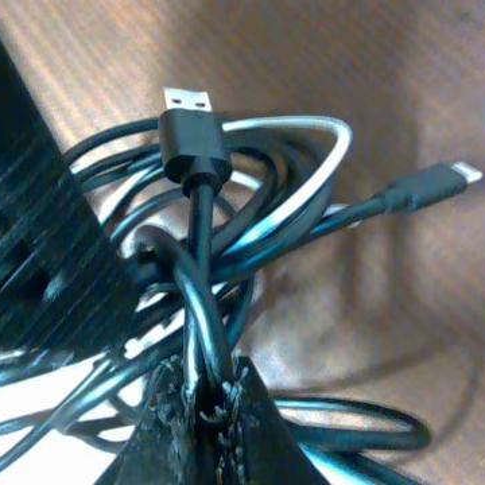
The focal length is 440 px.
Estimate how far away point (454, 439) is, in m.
0.143
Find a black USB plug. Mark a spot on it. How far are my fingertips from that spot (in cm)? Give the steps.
Where the fingertips would meet: at (197, 401), depth ~ 9.5 cm
Black USB plug: at (194, 150), depth ~ 11.5 cm
Forward = object depth - fingertip depth = 11.5 - 9.5 = 2.0 cm
Right of the fingertips ~ -0.1 cm
Down from the fingertips ~ -5.9 cm
Distance = sqrt(forward**2 + right**2 + down**2) = sqrt(2.0**2 + (-0.1)**2 + (-5.9)**2) = 6.2 cm
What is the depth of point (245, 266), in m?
0.116
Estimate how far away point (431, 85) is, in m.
0.154
